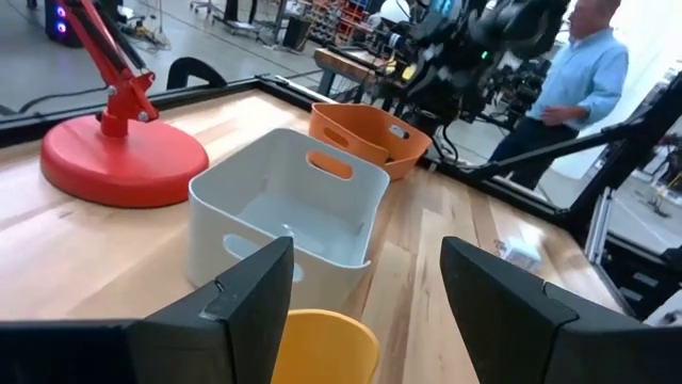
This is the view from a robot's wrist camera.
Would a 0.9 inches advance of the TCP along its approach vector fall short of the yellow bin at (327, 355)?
Yes
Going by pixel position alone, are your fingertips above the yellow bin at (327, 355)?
Yes.
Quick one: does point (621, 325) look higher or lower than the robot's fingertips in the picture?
Point (621, 325) is lower in the picture.
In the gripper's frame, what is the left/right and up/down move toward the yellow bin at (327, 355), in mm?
You'd move 19 millimetres left and 93 millimetres down.
